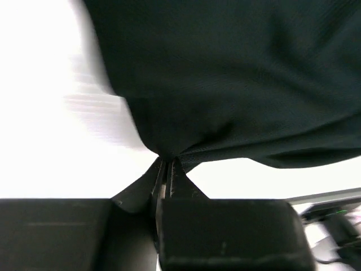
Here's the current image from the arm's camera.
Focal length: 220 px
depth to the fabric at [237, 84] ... 5.9in.
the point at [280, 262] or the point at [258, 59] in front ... The point at [280, 262].
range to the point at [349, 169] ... 14.0in.
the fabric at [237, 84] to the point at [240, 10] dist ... 1.9in.
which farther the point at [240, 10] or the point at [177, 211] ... The point at [240, 10].
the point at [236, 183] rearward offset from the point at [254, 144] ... 3.3in.
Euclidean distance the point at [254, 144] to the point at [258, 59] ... 3.3in.
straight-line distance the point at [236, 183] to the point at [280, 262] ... 10.5in.
